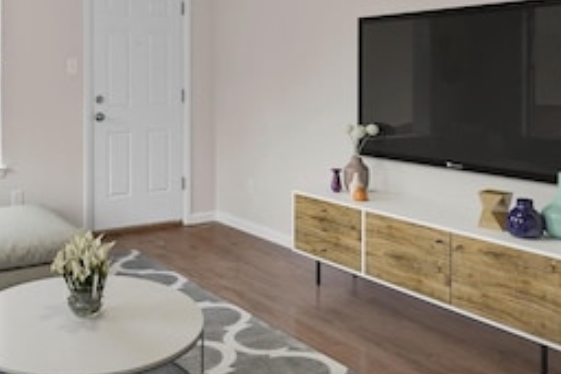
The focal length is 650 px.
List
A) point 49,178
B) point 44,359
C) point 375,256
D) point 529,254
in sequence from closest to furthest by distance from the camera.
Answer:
point 44,359
point 529,254
point 375,256
point 49,178

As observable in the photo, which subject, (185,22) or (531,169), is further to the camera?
(185,22)

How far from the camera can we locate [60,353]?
2.26 meters

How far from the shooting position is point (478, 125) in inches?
139

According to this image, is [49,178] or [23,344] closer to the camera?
[23,344]

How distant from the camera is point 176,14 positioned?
5263mm

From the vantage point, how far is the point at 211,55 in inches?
218

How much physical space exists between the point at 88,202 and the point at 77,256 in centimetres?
270

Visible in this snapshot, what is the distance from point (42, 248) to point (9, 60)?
1592 millimetres

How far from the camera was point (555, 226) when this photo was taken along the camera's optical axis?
3087mm

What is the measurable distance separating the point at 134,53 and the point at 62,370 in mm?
3423

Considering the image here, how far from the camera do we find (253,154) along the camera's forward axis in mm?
5253

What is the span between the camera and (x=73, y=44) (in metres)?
4.79

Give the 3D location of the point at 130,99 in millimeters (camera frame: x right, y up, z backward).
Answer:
(-1226, 718, -5143)

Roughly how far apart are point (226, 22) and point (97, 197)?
70.7 inches

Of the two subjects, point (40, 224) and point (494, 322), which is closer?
point (494, 322)

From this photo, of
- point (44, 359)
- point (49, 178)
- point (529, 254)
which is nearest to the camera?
point (44, 359)

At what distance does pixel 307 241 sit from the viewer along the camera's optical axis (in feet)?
13.5

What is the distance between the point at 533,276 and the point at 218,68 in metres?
3.34

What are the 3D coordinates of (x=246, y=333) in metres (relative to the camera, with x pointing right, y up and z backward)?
(-0.19, -0.71, -3.43)

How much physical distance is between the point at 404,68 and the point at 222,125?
2.09 meters

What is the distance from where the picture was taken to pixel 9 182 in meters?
4.67

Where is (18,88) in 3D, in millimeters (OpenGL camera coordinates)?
(-1934, 727, -4587)
